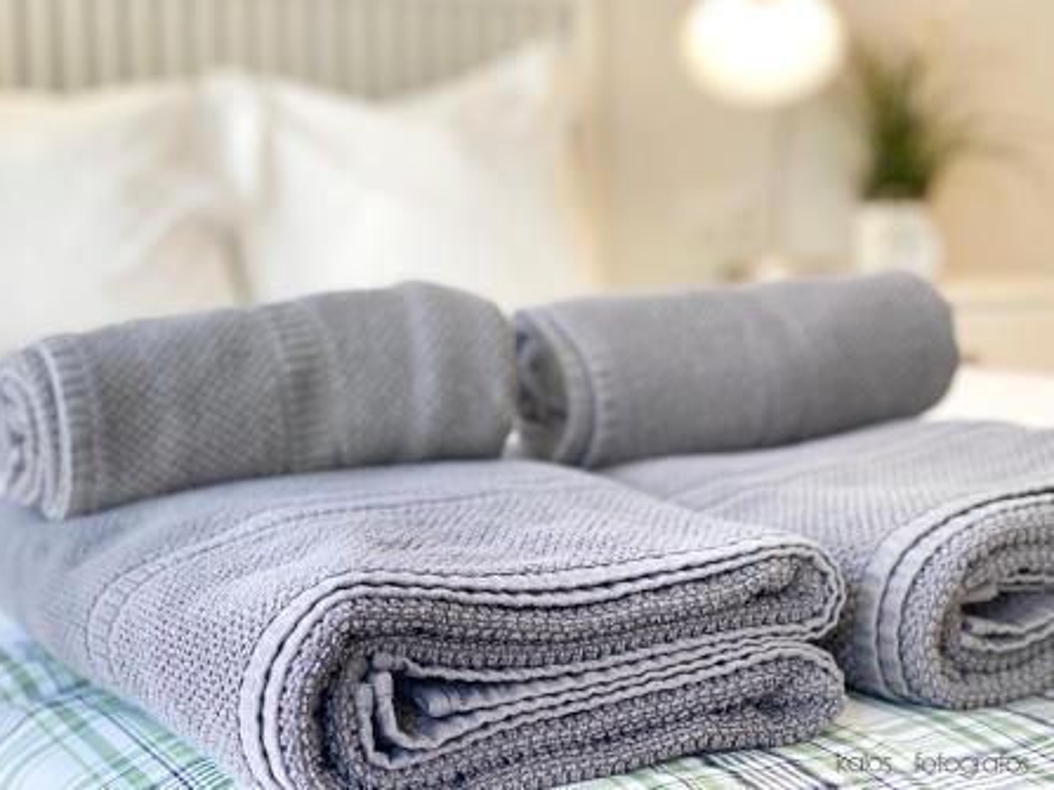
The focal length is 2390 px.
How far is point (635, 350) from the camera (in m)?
2.331
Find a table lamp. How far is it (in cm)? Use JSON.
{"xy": [765, 62], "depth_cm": 400.9}
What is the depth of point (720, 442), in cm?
233.6
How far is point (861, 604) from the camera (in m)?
2.059
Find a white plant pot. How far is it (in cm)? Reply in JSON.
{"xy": [897, 239], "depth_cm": 414.0}
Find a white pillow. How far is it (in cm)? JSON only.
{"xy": [418, 187], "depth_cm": 343.3}
